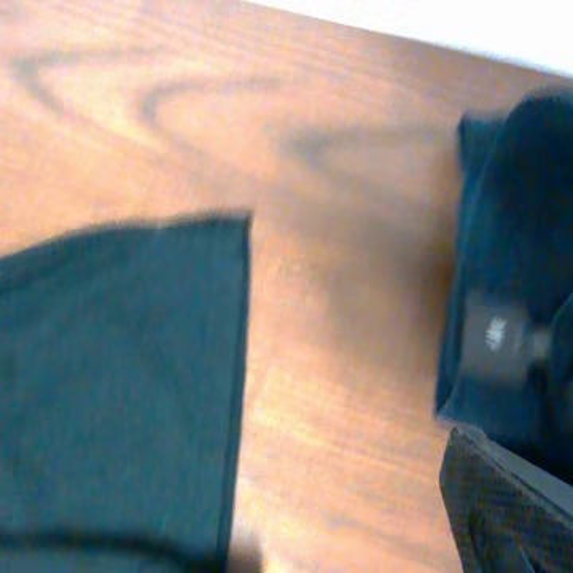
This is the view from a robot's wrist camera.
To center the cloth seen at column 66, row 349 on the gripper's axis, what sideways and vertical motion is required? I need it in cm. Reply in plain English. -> The sideways and vertical offset from the gripper's axis to the cloth seen at column 66, row 349 is 8.4 cm left and 8.5 cm down.
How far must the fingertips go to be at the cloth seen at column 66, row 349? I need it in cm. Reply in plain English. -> The cloth seen at column 66, row 349 sits 21.6 cm from the gripper's fingertips.
